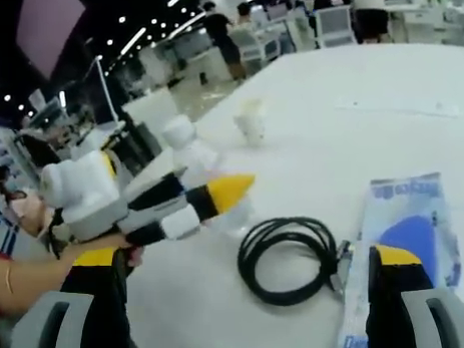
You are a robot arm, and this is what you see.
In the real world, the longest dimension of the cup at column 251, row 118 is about 91 mm.
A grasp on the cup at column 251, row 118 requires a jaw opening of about 55 mm.
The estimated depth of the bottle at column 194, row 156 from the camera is 219 mm.
